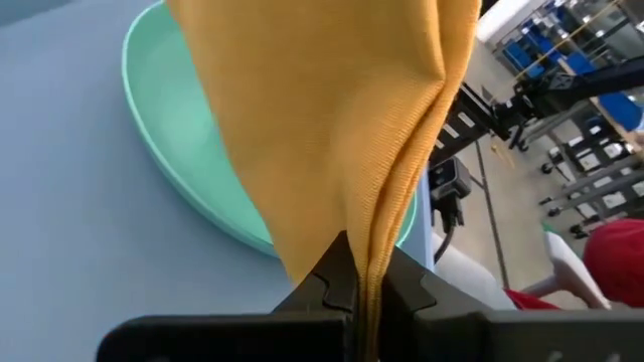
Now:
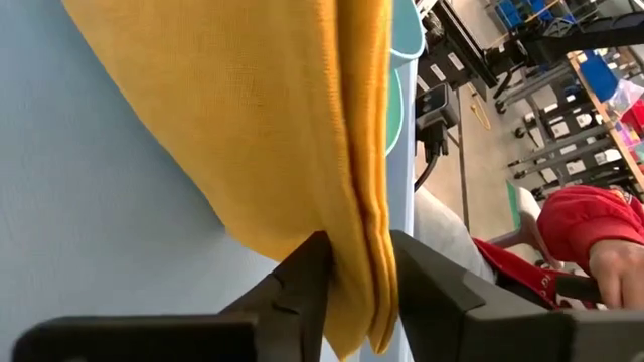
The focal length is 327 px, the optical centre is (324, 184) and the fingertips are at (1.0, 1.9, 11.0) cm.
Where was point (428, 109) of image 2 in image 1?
[441, 182]
